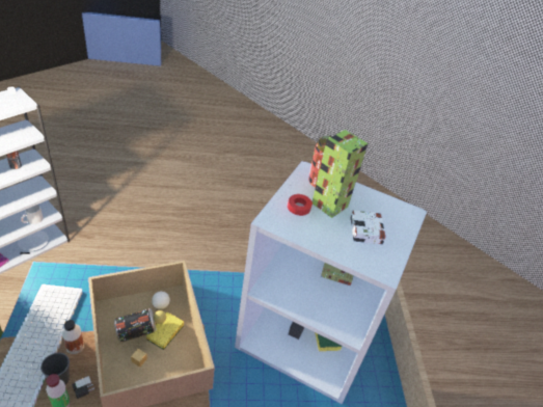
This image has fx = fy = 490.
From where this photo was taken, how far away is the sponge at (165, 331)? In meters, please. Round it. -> Close to 1.5 m.
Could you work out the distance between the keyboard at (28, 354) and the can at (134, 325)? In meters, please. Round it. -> 0.3 m or so.
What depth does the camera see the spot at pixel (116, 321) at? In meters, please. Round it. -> Maybe 1.5 m.
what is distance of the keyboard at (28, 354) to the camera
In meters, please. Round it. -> 1.4 m or so.
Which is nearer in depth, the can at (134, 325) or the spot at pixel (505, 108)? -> That would be the can at (134, 325).
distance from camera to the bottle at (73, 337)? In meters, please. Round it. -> 1.4 m or so.
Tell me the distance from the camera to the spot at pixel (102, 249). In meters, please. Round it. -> 2.8 m or so.
